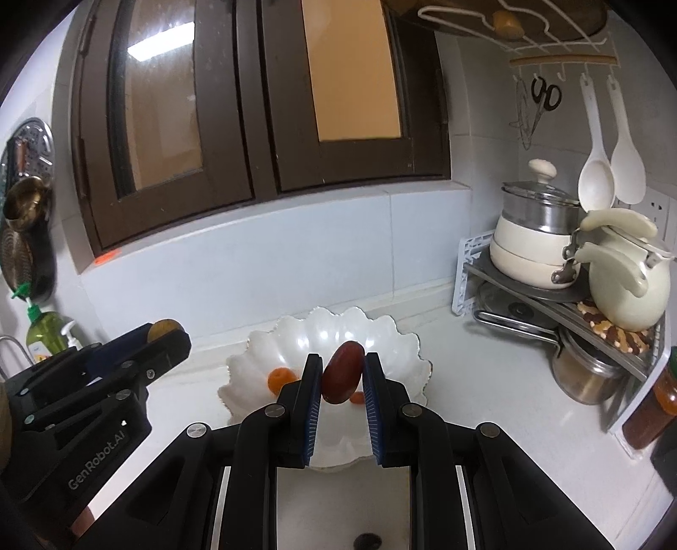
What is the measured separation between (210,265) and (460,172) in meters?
0.507

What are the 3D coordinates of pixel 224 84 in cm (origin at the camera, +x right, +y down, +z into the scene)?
(-19.8, -34.8, 30.2)

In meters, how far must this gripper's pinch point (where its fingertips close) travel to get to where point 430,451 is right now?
0.075

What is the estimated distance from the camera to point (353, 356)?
0.396 ft

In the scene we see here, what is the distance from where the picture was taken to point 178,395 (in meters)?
0.377

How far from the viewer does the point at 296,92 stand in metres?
0.344

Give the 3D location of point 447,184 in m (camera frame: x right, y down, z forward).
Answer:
(0.214, -0.216, 0.468)

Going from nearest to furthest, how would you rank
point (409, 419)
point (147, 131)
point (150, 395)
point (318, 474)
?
point (409, 419) → point (318, 474) → point (147, 131) → point (150, 395)

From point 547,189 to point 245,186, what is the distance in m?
0.489

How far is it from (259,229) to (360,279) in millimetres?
198

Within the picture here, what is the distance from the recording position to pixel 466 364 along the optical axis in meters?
0.390

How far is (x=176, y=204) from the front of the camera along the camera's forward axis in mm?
372

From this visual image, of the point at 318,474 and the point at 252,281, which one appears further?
the point at 252,281

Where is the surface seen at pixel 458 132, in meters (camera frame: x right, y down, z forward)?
(0.235, -0.321, 0.419)

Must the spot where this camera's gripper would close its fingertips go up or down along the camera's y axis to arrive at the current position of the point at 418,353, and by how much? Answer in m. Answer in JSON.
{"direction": "down", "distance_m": 0.051}

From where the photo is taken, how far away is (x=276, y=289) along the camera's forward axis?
430 millimetres

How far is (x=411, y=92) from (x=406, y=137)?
10.2 centimetres

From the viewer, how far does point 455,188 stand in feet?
1.460

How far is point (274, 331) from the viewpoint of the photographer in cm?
42.6

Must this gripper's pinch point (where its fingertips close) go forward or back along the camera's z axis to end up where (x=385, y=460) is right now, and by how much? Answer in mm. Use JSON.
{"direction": "back", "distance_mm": 63}

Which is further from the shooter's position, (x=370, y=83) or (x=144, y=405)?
(x=370, y=83)

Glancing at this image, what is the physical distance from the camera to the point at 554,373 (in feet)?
1.049

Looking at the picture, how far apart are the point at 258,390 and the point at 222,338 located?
13.3 cm

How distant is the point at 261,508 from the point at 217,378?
44.4 cm

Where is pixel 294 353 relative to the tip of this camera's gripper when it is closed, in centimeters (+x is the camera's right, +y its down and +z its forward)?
(-8.2, 7.0, 30.0)

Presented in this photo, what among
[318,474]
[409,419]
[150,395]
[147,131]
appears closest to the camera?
[409,419]

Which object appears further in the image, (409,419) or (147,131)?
(147,131)
